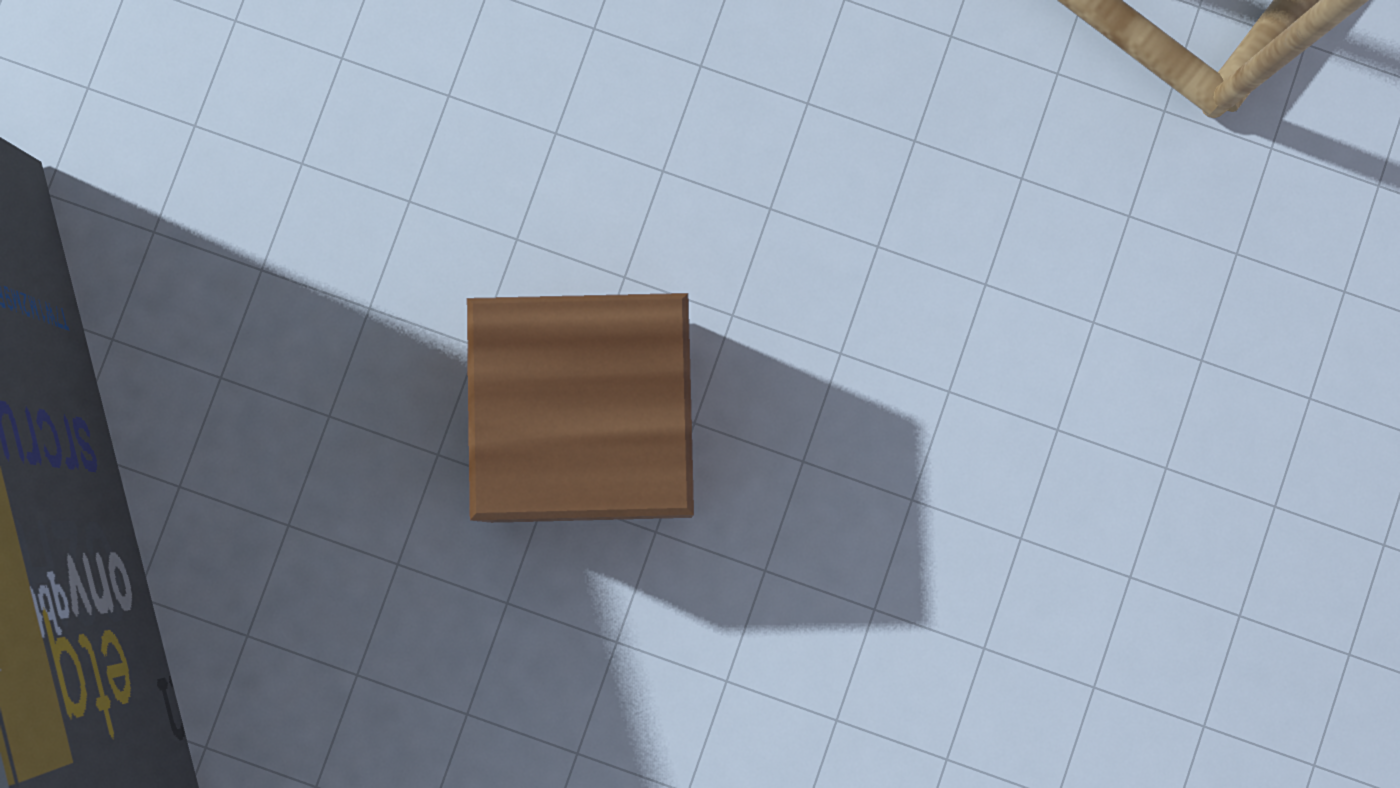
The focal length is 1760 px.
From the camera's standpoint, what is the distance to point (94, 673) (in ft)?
0.713

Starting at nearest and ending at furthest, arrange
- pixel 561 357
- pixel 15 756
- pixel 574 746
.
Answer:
pixel 15 756, pixel 561 357, pixel 574 746

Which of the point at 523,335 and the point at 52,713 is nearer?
the point at 52,713

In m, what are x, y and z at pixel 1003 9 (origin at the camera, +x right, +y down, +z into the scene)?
(0.045, -0.057, 0.259)

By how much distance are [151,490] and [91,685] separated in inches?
1.66

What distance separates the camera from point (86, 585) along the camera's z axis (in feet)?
0.733

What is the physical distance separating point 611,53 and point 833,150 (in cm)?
3.5

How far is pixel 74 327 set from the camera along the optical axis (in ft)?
0.813

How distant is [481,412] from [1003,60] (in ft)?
0.312

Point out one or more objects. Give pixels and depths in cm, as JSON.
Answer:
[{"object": "cube", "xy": [579, 408], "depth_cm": 22.4}]

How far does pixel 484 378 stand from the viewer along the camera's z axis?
22.4 cm

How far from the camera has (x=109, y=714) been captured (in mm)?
219

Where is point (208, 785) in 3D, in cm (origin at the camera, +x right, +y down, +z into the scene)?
(-6.9, 5.5, 24.8)

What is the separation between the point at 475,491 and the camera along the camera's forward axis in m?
0.223

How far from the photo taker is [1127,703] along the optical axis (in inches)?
9.86

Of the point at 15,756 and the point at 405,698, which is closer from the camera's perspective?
the point at 15,756

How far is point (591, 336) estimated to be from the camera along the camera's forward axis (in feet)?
0.738

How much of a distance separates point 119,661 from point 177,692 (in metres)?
0.022
